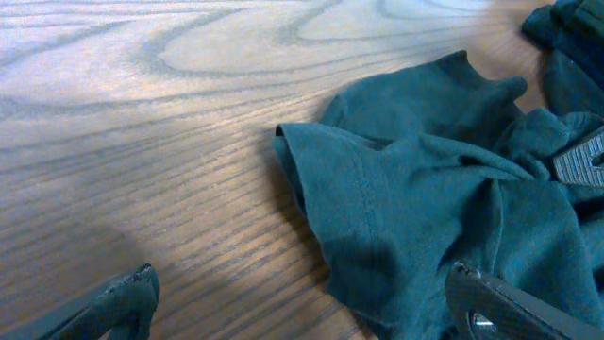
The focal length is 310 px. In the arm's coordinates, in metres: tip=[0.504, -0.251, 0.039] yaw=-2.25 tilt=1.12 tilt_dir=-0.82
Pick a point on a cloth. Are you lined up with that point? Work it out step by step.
Cloth: pixel (428, 192)
Where the gripper would land if it went straight down: (271, 310)
Error right in the image ≈ 0.070 m
Error up in the image ≈ 0.054 m
Image right, in the arm's axes = (cos(yaw), sin(yaw)) = (cos(-2.25), sin(-2.25)) = (-0.628, -0.778)
Image up, in the arm's axes = (-sin(yaw), cos(yaw)) = (0.778, -0.628)
Move = error right × image right + error up × image up = 0.070 × (-0.628, -0.778) + 0.054 × (0.778, -0.628) = (-0.002, -0.088) m
New position = tip + move = (0.504, -0.251) + (-0.002, -0.088) = (0.502, -0.339) m
Length of the move = √((-0.002)² + (-0.088)²) = 0.088 m
Lined up (within 0.02 m)? 0.088 ≥ 0.02, so no
